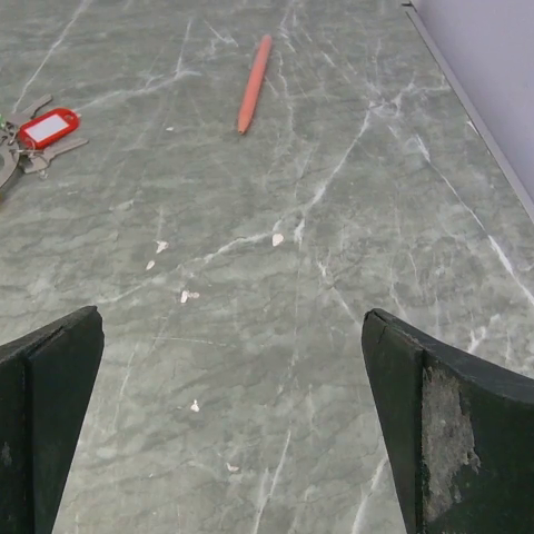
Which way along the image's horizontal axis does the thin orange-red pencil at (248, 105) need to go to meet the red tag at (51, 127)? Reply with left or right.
left

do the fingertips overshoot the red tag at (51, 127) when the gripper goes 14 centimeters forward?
no

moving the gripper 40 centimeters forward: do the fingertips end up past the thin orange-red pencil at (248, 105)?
yes

